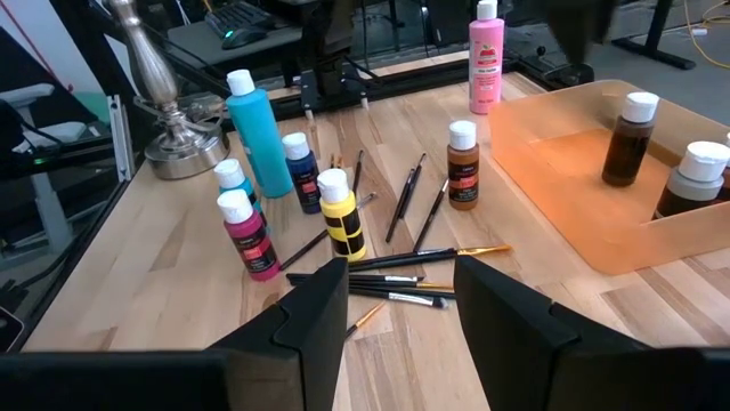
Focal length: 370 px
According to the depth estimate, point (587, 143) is 49 cm from the camera.
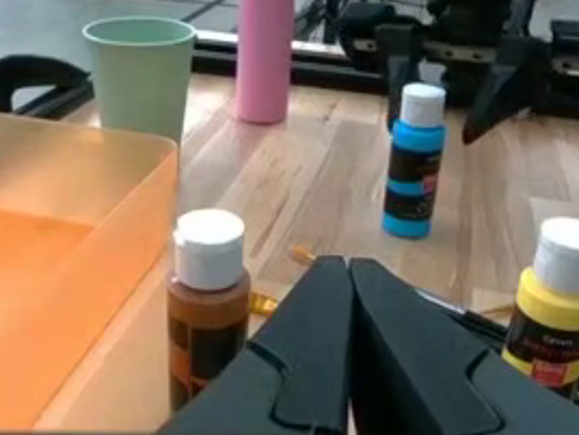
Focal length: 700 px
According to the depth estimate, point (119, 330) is 34 cm from the camera.
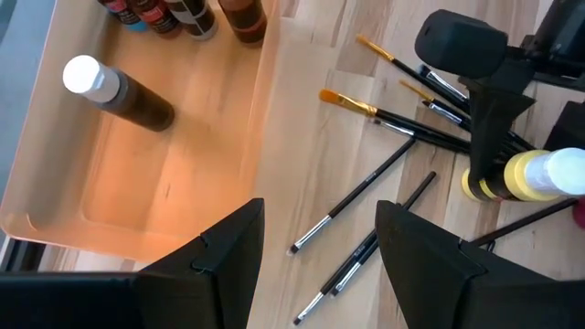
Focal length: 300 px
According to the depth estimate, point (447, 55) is 17 cm from the camera.
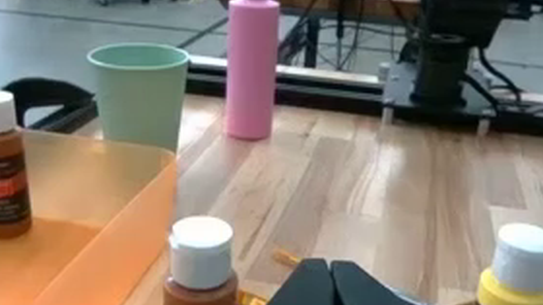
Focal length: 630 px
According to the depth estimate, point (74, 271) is 30 cm from the camera.
